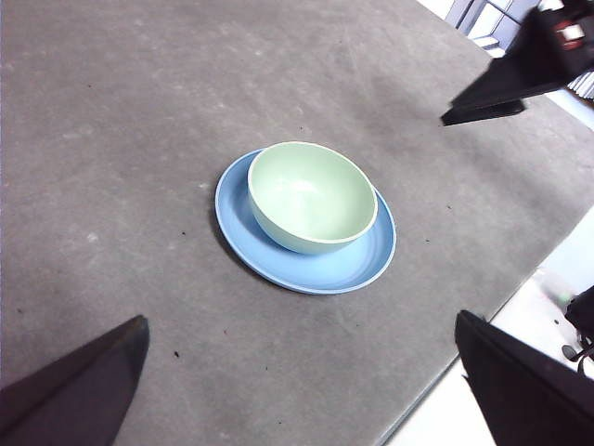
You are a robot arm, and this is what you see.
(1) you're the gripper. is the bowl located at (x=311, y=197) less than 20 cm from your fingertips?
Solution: nope
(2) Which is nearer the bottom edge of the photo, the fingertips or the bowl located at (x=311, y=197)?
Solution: the fingertips
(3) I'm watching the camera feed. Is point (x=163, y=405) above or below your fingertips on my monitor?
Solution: below
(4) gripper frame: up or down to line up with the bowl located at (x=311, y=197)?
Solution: down
